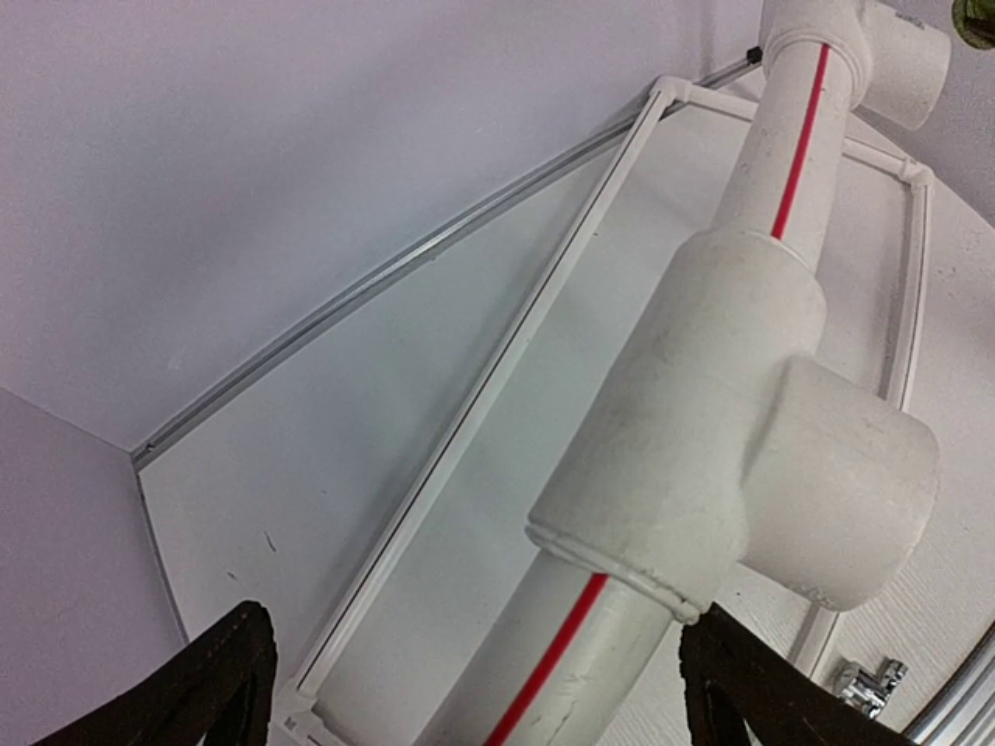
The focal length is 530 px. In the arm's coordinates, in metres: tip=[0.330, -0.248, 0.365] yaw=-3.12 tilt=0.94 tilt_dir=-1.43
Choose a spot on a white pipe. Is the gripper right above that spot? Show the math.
White pipe: at (622, 622)
Where the gripper would land: (486, 631)
Offset right in the image ≈ 0.025 m
Offset up in the image ≈ 0.000 m
Image right, in the arm's axes = (cos(yaw), sin(yaw)) = (cos(-3.12), sin(-3.12)) = (-1.000, -0.022)
Image up, in the arm's axes = (-sin(yaw), cos(yaw)) = (0.022, -1.000)
Move = offset right × image right + offset up × image up = 0.025 × (-1.000, -0.022) + 0.000 × (0.022, -1.000) = (-0.025, -0.001) m
Target = tip + move = (0.330, -0.248) + (-0.025, -0.001) = (0.305, -0.249) m
Distance to move = √((-0.025)² + (-0.001)²) = 0.025 m
Lined up (within 0.02 m)? 0.025 ≥ 0.02, so no
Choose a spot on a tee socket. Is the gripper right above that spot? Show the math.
Tee socket: at (840, 490)
Where the gripper would land: (486, 631)
Offset right in the image ≈ 0.058 m
Offset up in the image ≈ 0.015 m
Image right, in the arm's axes = (cos(yaw), sin(yaw)) = (cos(-3.12), sin(-3.12)) = (-1.000, -0.022)
Image up, in the arm's axes = (-sin(yaw), cos(yaw)) = (0.022, -1.000)
Move = offset right × image right + offset up × image up = 0.058 × (-1.000, -0.022) + 0.015 × (0.022, -1.000) = (-0.058, -0.016) m
Target = tip + move = (0.330, -0.248) + (-0.058, -0.016) = (0.272, -0.264) m
Distance to move = √((-0.058)² + (-0.016)²) = 0.060 m
Lined up (within 0.02 m)? 0.060 ≥ 0.02, so no
